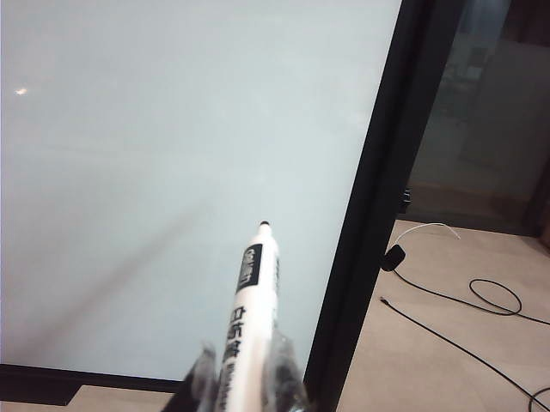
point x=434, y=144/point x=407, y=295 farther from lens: point x=434, y=144
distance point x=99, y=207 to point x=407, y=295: 6 feet
